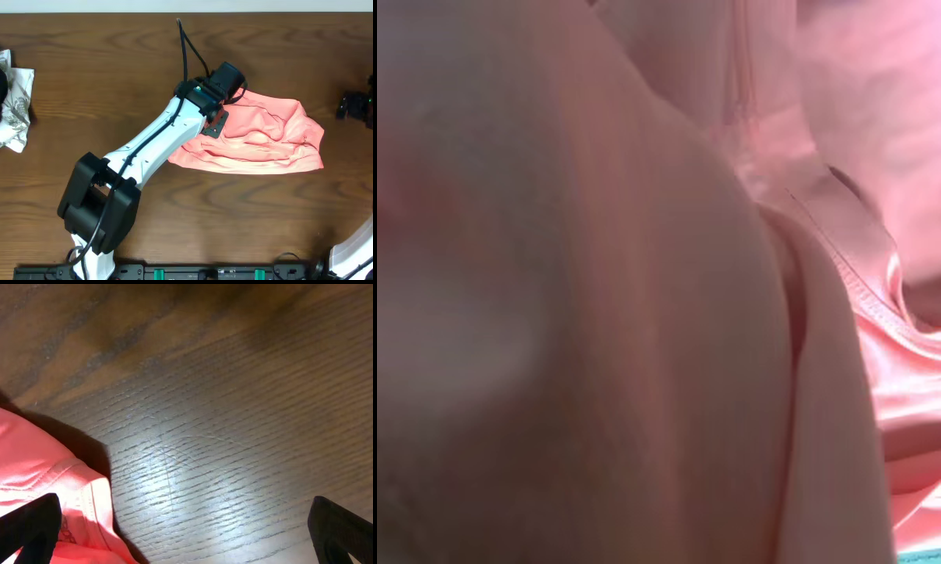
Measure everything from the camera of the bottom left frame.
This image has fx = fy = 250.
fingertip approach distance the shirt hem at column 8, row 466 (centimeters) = 4
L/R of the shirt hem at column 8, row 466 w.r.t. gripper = left
